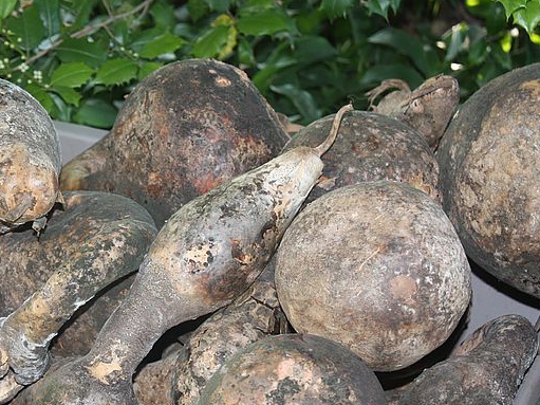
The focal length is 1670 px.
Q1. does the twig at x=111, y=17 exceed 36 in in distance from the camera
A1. yep

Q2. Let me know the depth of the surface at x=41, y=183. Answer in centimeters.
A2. 130.5 cm

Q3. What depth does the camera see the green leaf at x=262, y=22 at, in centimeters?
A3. 171.0 cm

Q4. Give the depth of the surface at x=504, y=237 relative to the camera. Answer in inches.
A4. 52.4 in

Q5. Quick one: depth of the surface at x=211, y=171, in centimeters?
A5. 137.4 cm

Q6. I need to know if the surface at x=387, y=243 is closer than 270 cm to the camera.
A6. yep

